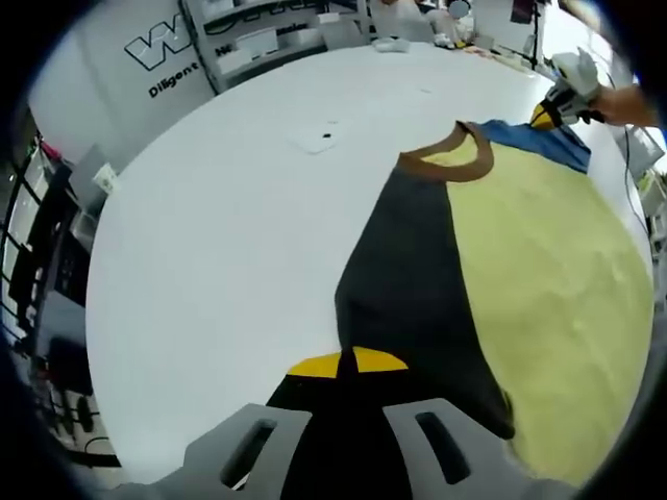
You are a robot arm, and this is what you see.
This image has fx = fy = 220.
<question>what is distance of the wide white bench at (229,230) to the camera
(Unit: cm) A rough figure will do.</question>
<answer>19 centimetres</answer>
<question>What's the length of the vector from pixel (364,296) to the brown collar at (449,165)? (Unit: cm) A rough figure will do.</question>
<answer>15 centimetres</answer>
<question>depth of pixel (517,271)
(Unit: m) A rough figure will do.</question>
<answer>0.13 metres</answer>
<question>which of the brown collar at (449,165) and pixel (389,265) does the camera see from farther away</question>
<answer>the brown collar at (449,165)</answer>
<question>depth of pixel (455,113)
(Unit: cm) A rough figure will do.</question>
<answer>25 centimetres</answer>
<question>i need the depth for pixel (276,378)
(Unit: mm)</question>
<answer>121 millimetres</answer>
